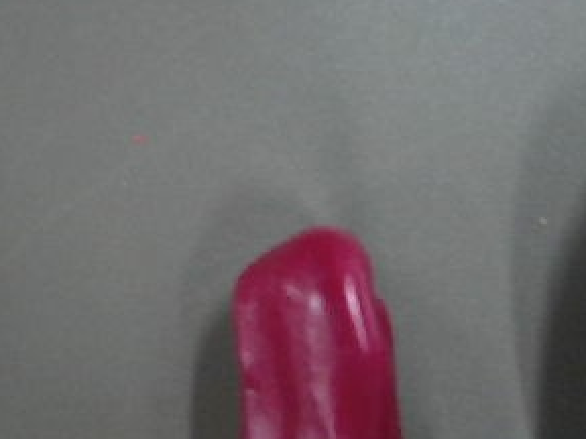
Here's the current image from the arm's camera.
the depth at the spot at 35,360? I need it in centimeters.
17.2 centimeters
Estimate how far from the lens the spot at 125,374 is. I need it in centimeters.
17.4 centimeters
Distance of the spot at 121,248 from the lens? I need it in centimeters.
17.7 centimeters
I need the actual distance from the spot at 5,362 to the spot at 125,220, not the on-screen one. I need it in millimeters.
34 millimeters
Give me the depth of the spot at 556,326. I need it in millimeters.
187 millimeters
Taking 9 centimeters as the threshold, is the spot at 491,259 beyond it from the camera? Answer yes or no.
yes
